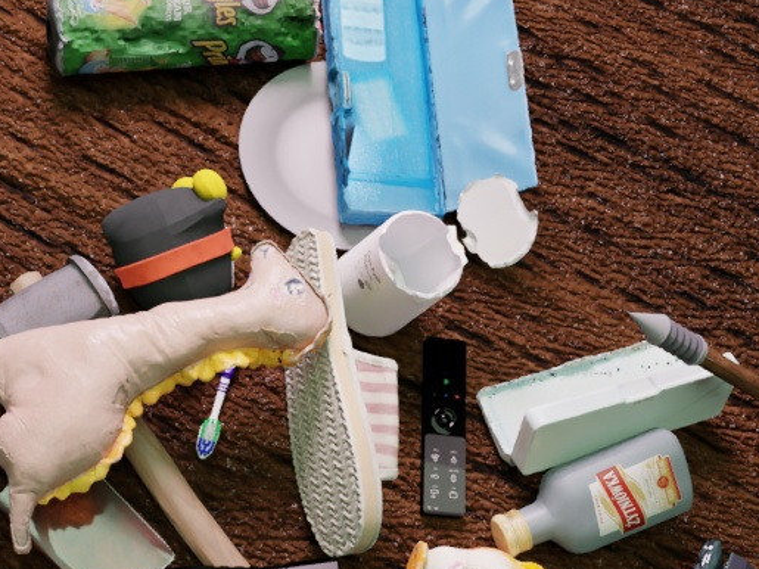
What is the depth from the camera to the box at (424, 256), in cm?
106.4
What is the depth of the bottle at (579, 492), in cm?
107.4
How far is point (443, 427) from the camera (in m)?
1.09
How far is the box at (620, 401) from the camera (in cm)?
111.3
